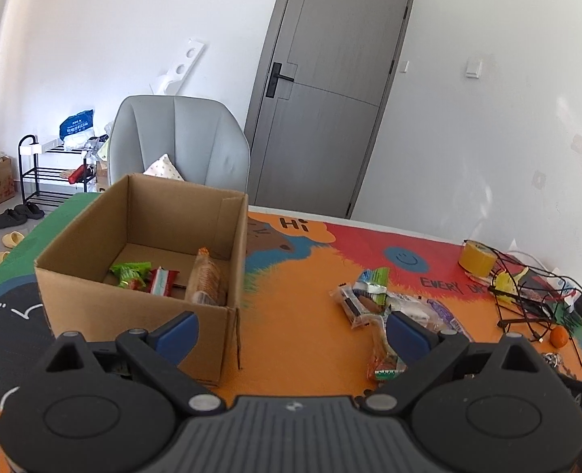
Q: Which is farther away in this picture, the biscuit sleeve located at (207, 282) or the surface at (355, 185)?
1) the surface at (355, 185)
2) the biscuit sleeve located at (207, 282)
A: 1
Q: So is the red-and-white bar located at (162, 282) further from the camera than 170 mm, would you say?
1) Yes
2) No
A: 1
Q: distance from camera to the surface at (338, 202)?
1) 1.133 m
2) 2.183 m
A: 2
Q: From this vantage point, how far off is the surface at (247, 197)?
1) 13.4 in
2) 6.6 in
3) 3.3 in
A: 1
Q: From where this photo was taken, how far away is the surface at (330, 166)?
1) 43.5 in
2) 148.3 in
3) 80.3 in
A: 3
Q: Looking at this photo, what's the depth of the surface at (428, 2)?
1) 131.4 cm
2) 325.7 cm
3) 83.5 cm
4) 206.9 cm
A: 1
